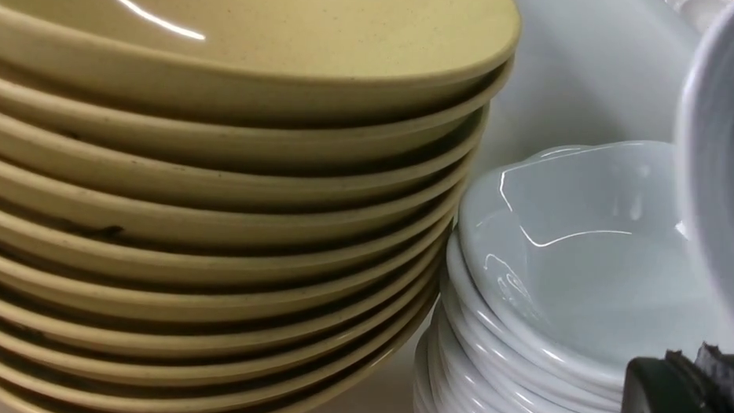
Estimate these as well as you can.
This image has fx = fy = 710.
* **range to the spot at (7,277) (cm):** 21.8
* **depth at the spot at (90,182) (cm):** 19.3
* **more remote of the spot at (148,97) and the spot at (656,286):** spot at (656,286)
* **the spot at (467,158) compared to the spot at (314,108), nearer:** spot at (314,108)
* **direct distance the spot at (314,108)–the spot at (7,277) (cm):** 10.7
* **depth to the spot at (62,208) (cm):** 19.7
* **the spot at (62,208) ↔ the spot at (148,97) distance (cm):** 4.2
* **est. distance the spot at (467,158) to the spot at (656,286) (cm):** 9.5
